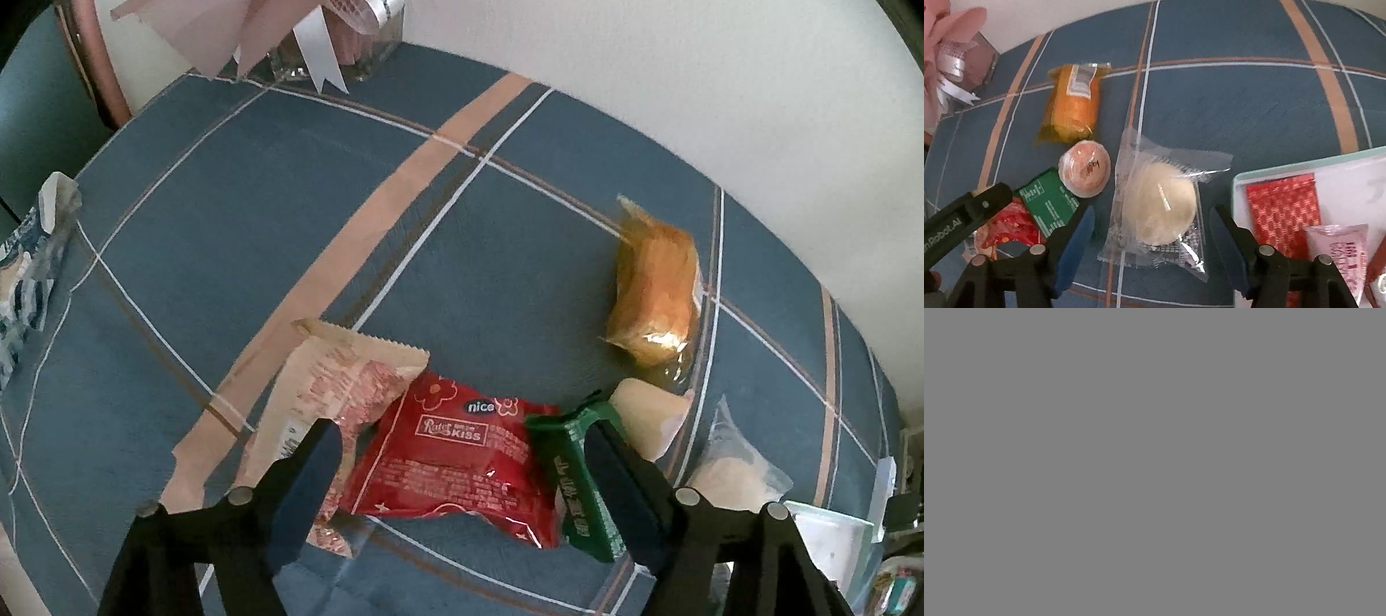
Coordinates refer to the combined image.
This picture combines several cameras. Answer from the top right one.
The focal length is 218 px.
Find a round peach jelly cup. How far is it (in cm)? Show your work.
Pixel: (1086, 172)
Edges: (1065, 186), (1107, 152)
Size in the image = sqrt((1107 - 1065)^2 + (186 - 152)^2) = 54 px
Real size ≈ 4.8 cm
Depth = focal length * real size / size in the image = 218 * 4.8 / 54 = 19.4 cm
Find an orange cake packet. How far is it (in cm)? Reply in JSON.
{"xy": [1075, 101], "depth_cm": 19.3}
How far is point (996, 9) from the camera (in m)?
0.292
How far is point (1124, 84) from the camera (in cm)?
24.1
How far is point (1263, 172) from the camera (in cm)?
13.8
